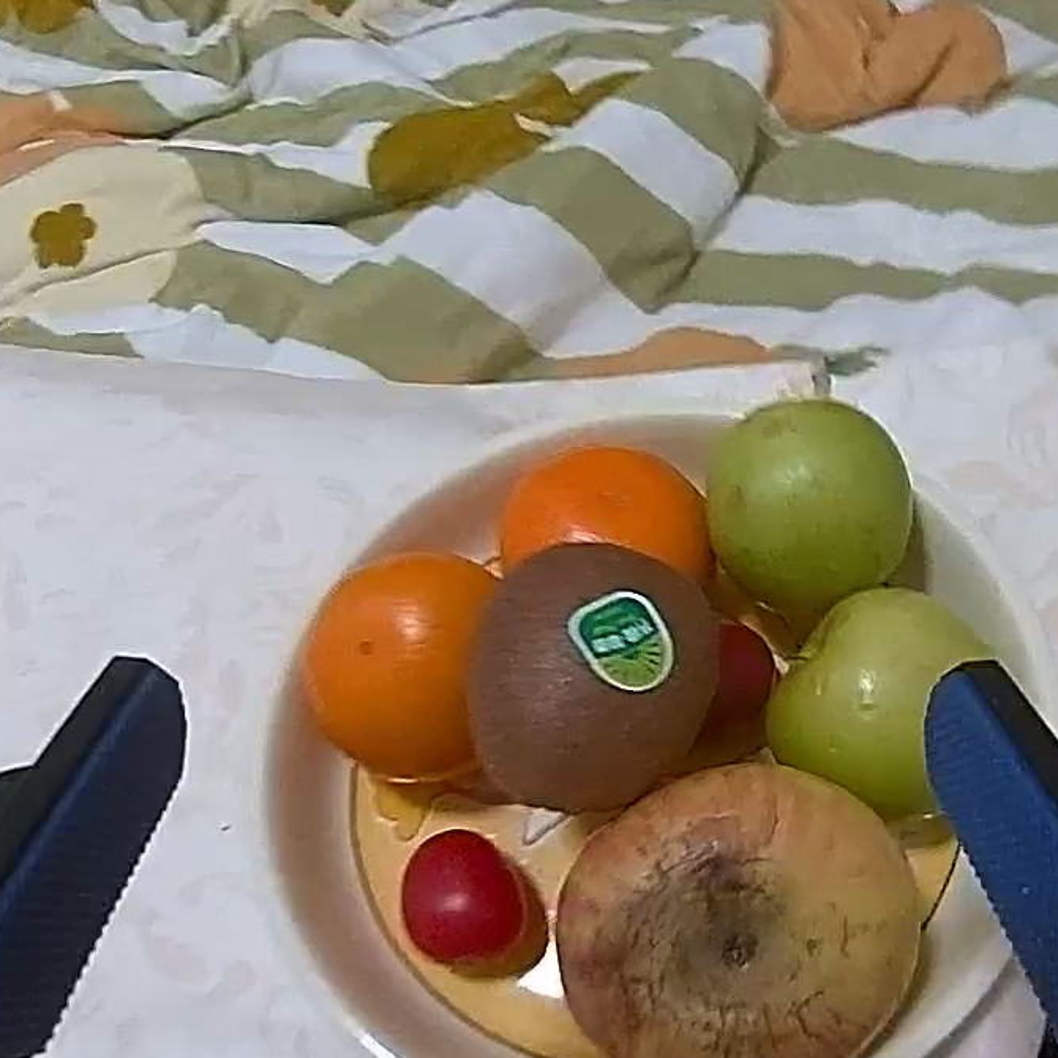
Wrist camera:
the kiwi @ [592, 673] est. width	0.049 m
